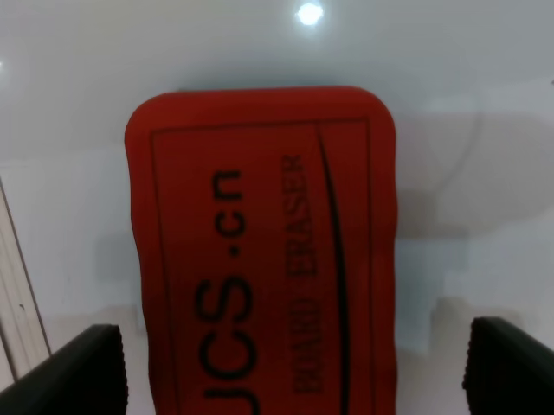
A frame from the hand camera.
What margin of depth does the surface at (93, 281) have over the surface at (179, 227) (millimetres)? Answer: ~27mm.
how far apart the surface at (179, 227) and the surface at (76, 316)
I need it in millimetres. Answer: ~49mm.
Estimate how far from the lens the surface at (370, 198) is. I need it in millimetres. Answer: ~111mm.
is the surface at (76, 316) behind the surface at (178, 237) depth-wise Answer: Yes.
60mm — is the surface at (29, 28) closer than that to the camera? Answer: No.
